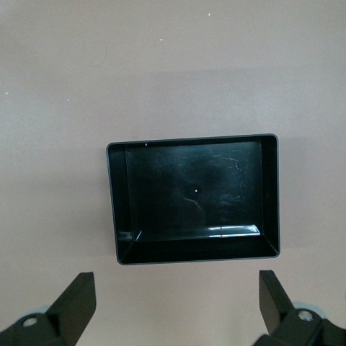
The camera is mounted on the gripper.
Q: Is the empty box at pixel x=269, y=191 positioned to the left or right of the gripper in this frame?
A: right
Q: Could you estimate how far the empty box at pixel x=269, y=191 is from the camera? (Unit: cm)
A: 57.8 centimetres
